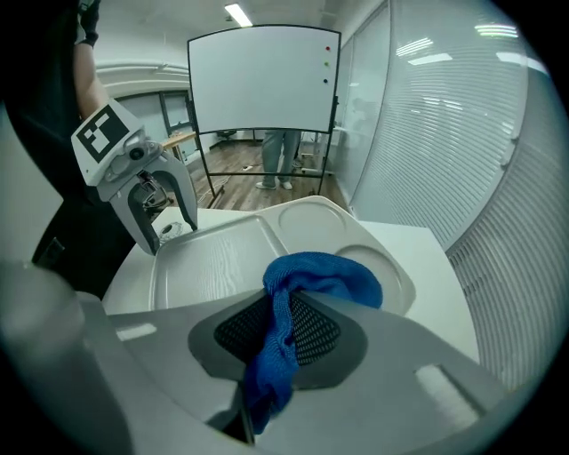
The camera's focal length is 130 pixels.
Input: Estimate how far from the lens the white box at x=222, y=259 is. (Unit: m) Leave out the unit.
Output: 0.14
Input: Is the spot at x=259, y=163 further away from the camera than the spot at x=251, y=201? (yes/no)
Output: Yes.
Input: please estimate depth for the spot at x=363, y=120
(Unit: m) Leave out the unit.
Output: 1.14
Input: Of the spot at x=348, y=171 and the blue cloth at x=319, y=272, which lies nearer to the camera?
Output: blue cloth at x=319, y=272
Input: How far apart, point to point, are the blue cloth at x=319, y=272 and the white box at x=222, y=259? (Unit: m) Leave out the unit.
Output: 0.10
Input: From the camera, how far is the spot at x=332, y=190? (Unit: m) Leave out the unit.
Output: 1.88
